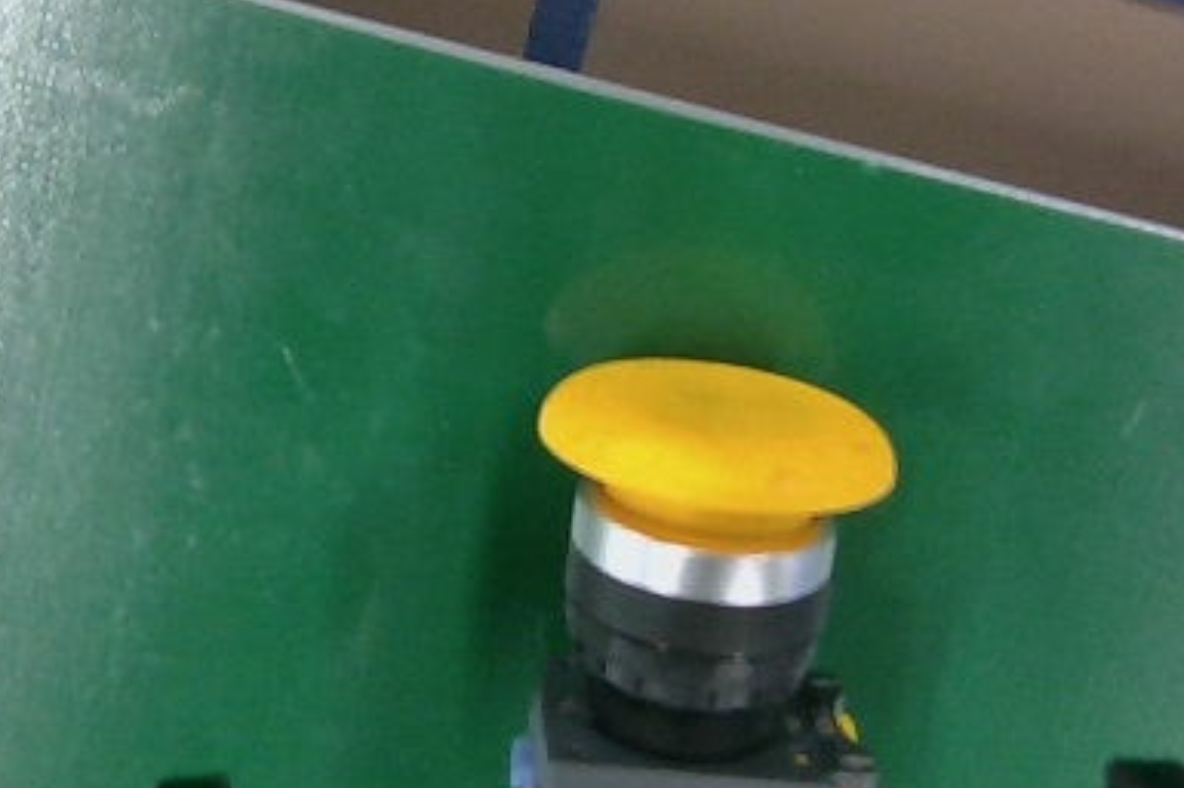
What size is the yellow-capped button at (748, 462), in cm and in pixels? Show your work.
Actual size ≈ 4.0 cm
Edges: (539, 417), (888, 492)
Size in pixels = √((888 − 539)² + (492 − 417)²) = 357 px
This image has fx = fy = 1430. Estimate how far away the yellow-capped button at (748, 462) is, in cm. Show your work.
Distance from the camera = focal length × actual size / size in pixels = 1430 × 4.0 / 357 = 16.0 cm
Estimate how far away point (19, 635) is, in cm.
17.8
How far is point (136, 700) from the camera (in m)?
0.18
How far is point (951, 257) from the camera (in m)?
0.17
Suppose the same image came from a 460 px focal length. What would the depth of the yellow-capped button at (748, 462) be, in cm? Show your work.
Distance from the camera = focal length × actual size / size in pixels = 460 × 4.0 / 357 = 5.2 cm
